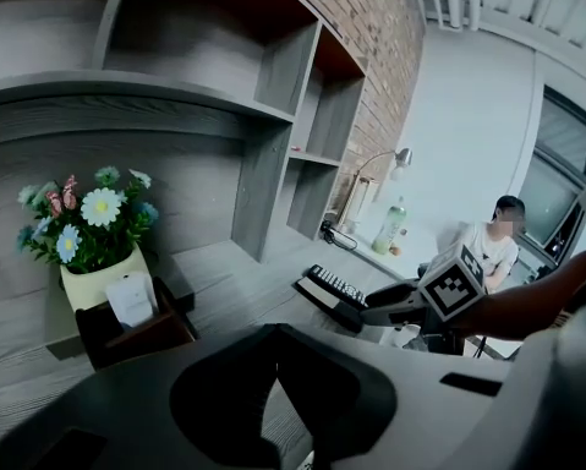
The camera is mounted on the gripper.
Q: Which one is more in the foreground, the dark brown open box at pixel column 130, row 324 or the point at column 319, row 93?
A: dark brown open box at pixel column 130, row 324
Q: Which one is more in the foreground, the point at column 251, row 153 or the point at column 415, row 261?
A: point at column 251, row 153
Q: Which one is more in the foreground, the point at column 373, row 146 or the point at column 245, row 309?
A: point at column 245, row 309
